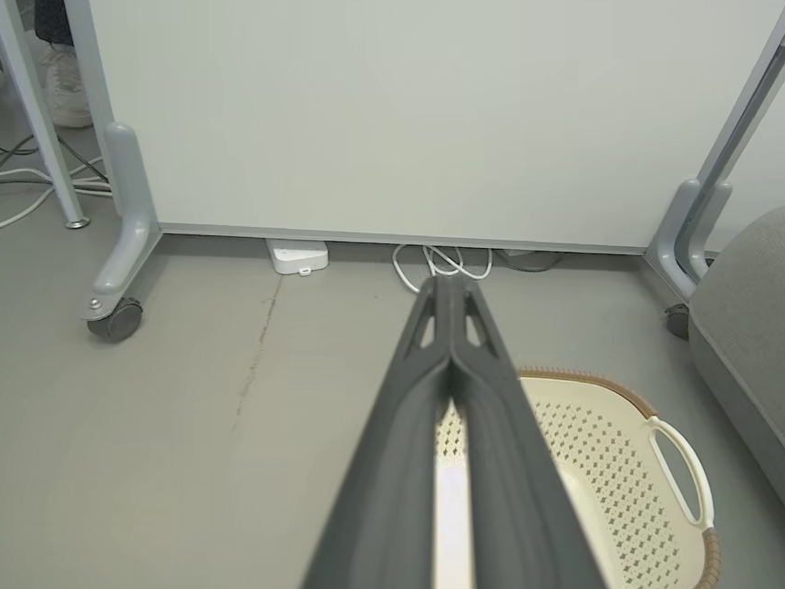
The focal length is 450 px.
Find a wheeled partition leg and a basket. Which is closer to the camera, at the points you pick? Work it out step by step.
Wheeled partition leg: at (111, 310), depth ≈ 57.9 cm
Basket: at (655, 542), depth ≈ 42.9 cm
Compare the depths: 42.9 < 57.9
Answer: basket
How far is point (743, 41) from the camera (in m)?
0.676
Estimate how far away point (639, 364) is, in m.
0.756
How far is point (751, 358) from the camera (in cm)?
56.8
